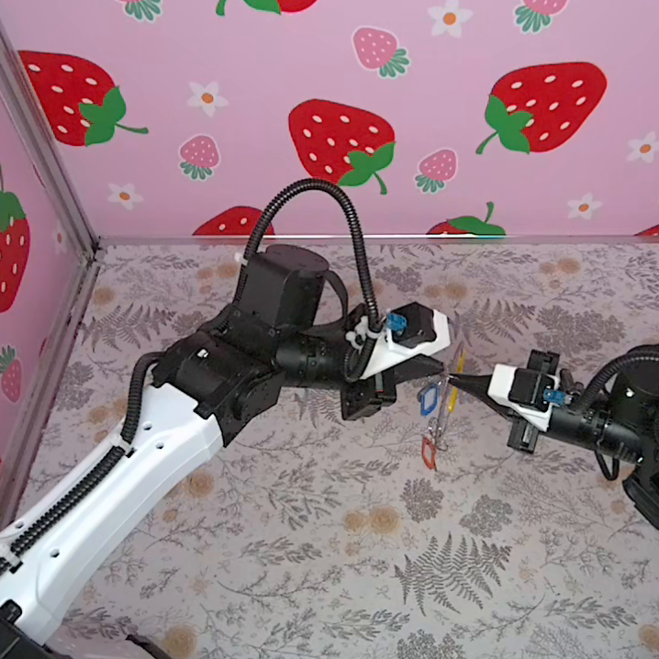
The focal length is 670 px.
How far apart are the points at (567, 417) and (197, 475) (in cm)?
55.4
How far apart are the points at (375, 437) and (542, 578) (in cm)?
29.5
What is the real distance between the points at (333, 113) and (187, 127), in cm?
23.8
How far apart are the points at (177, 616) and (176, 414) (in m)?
0.466
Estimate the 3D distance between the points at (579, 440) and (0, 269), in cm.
84.8
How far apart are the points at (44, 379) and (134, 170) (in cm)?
38.1
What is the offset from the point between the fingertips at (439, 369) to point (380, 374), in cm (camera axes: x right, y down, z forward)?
-6.1, -0.3, -7.5
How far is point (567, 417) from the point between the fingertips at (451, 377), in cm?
12.5
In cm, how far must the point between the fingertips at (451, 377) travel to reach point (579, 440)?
14.1
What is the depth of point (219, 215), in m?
1.244
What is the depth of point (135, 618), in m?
0.832
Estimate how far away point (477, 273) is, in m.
1.197
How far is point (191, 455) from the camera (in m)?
0.501
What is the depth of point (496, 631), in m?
0.823
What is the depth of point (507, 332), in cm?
111.4
